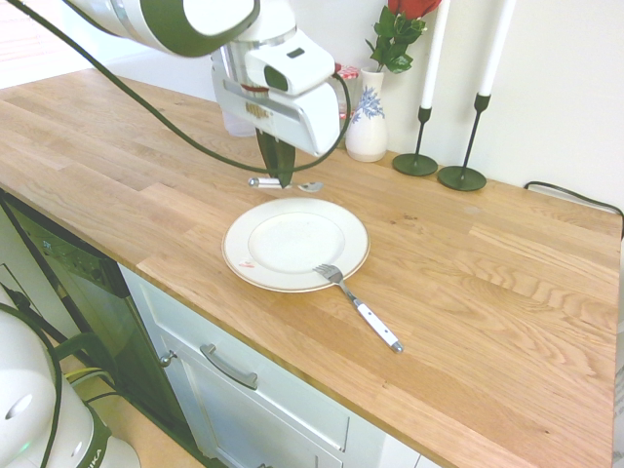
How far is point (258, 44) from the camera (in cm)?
39.0
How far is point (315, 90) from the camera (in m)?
0.410
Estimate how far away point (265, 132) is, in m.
0.506
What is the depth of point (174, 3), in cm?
29.3
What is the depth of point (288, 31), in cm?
40.1
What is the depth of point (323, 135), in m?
0.429
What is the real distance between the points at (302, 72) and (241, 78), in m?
0.077
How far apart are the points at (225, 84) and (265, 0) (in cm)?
15.7
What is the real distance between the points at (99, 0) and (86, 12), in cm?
3.7
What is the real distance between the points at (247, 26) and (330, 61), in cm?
9.9
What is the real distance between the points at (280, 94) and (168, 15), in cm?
13.9
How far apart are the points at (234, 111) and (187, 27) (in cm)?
21.2
